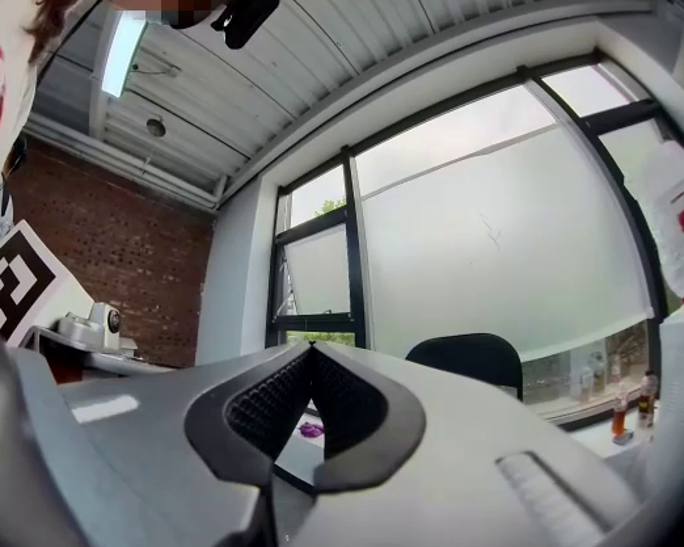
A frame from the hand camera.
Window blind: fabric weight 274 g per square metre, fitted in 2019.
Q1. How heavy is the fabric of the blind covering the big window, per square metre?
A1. The blind's fabric weighs 274 g per square metre.

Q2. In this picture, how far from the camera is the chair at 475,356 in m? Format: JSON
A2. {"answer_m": 0.60}

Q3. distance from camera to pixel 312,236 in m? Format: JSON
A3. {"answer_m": 1.68}

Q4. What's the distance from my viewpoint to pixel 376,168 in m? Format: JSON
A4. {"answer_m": 1.42}

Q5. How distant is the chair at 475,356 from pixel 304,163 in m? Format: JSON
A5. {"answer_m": 1.89}

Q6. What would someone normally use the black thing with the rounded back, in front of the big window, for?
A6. Sitting on

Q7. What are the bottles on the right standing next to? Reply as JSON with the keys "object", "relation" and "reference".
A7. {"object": "bottles", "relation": "next to", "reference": "window"}

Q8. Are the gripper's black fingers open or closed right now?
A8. The gripper is closed, with its fingertips meeting.

